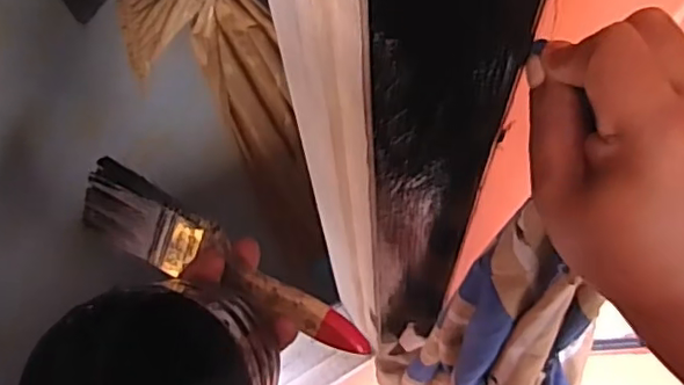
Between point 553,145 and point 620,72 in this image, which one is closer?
point 620,72

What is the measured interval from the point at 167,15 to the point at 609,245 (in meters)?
1.794

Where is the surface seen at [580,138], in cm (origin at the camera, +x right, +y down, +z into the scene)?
(9.6, -2.2, 27.3)

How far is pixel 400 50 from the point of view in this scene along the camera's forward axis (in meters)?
0.270

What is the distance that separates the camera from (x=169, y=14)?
1.880m

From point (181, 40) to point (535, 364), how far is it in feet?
5.138

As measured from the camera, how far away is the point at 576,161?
10.72 inches

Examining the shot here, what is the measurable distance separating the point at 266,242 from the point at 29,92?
0.842 m

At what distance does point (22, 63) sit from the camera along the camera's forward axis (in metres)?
2.004

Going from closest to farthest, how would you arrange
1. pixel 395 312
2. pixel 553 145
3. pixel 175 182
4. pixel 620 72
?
pixel 620 72, pixel 553 145, pixel 395 312, pixel 175 182

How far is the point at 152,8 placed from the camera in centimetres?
189.7

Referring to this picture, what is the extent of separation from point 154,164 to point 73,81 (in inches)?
14.81

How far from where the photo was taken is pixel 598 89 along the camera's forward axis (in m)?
0.249

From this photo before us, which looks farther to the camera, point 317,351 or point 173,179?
point 173,179

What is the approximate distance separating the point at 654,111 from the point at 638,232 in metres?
0.045

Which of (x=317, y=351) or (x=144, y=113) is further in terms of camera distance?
(x=144, y=113)

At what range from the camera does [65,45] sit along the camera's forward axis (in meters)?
1.958

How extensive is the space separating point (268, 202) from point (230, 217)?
108 mm

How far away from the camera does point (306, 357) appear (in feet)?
3.389

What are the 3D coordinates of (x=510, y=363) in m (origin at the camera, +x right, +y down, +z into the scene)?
(0.128, 0.129, 0.512)

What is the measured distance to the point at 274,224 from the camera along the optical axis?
1.797 meters

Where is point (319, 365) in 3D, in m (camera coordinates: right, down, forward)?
(-0.034, 0.264, 1.030)

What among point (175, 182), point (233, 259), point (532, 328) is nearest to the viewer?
point (233, 259)
